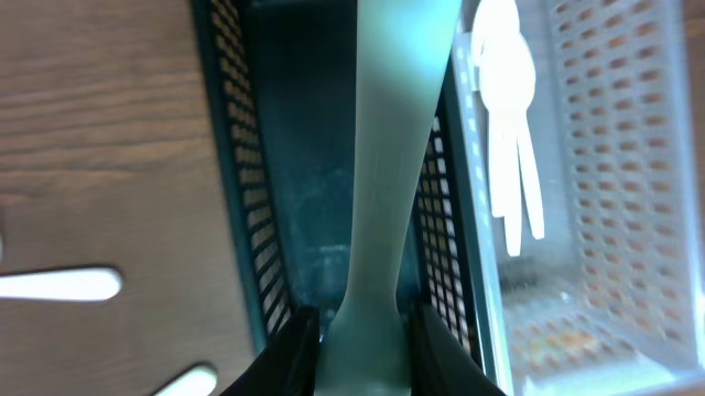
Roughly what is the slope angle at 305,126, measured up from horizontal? 2°
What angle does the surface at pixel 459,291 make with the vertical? 4°
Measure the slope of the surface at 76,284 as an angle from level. 1°
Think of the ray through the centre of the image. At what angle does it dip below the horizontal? 84°
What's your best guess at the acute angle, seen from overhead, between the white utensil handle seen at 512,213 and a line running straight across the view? 86°
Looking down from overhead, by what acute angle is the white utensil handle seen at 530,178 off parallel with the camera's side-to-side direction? 78°
